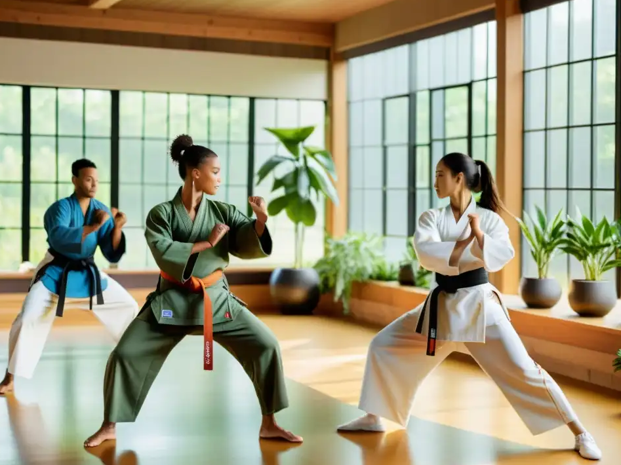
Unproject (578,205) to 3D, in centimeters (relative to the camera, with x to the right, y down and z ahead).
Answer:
(170, -17, 575)

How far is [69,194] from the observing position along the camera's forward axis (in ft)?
25.0

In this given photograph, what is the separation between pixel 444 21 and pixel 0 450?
4.64 metres

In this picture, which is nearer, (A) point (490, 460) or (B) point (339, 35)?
(A) point (490, 460)

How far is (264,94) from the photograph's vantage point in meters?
8.24

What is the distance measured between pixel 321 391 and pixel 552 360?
1.44 metres

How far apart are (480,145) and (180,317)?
366 cm

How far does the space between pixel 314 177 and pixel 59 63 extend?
233 centimetres

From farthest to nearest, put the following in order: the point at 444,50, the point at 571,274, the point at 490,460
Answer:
the point at 444,50
the point at 571,274
the point at 490,460

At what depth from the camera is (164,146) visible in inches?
314

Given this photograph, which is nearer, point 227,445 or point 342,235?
point 227,445

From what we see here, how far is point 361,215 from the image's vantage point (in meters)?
8.25

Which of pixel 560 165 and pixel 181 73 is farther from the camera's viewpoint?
pixel 181 73

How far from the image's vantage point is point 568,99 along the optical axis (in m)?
5.83

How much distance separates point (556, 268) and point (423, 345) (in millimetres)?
2482

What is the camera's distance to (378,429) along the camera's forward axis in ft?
12.7

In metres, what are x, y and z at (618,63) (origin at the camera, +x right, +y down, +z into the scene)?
(1.83, -1.00, 5.39)

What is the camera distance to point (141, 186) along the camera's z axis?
26.0ft

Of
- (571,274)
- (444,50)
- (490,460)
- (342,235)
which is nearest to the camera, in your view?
(490,460)

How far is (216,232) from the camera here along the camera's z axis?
3.45 metres

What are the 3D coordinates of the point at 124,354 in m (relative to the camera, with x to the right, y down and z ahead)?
(-0.74, 0.48, 3.57)

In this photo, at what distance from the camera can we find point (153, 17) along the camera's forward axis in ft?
25.7

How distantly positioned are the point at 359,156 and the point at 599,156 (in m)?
3.03
